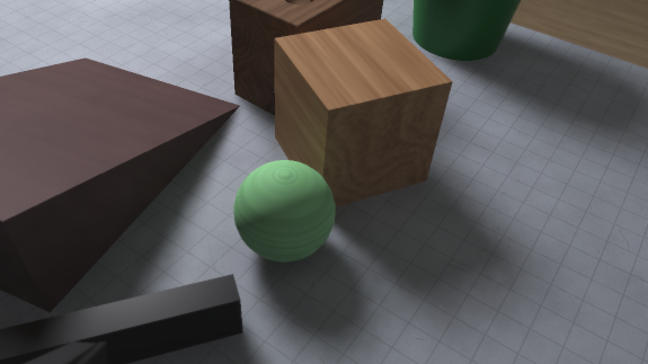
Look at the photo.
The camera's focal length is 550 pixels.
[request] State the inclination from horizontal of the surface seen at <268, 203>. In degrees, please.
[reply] 38
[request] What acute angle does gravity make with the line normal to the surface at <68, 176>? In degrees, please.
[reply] 19
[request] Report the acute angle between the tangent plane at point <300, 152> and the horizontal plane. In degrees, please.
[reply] 90
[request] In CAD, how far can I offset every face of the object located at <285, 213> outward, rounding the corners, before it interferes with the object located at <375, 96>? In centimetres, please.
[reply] 0.5
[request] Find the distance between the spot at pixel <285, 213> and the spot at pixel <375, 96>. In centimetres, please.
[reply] 6.3
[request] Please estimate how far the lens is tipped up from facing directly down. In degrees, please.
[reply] 46
